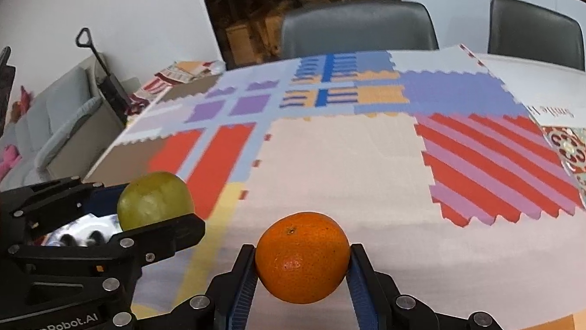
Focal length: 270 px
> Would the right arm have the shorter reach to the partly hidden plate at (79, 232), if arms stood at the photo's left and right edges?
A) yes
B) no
B
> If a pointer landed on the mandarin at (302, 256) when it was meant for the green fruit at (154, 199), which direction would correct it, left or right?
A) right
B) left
B
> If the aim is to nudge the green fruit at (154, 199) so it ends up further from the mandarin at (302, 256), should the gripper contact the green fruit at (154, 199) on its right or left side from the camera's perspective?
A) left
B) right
B
